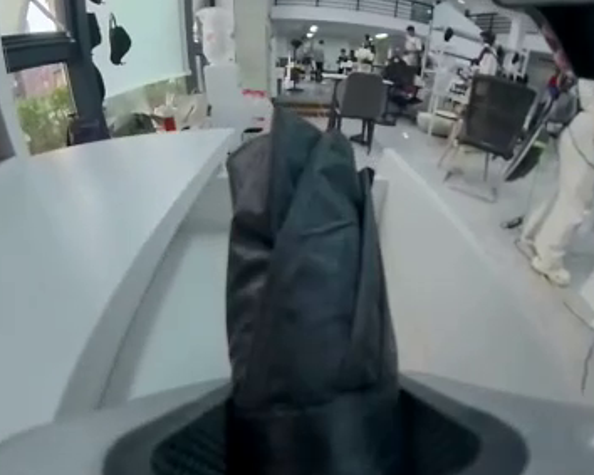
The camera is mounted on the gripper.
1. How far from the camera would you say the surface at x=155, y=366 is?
I'd say 19.4 cm.
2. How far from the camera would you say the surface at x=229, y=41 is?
I'd say 175.9 cm.
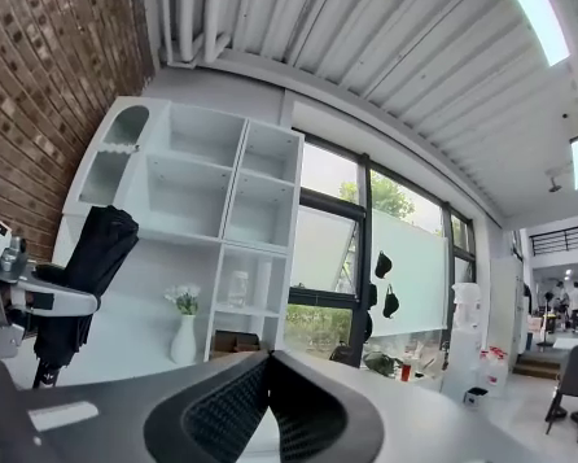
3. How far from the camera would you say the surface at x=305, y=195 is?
I'd say 160.1 cm.
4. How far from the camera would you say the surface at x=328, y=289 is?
I'd say 158.0 cm.
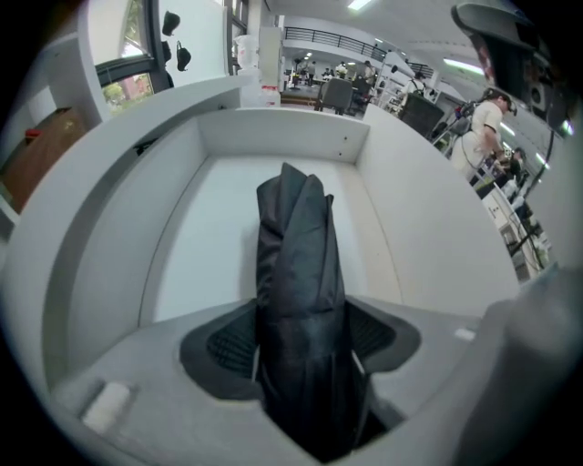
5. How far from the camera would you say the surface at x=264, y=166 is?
I'd say 20.7 cm.
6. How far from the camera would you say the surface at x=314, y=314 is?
I'd say 6.7 cm.
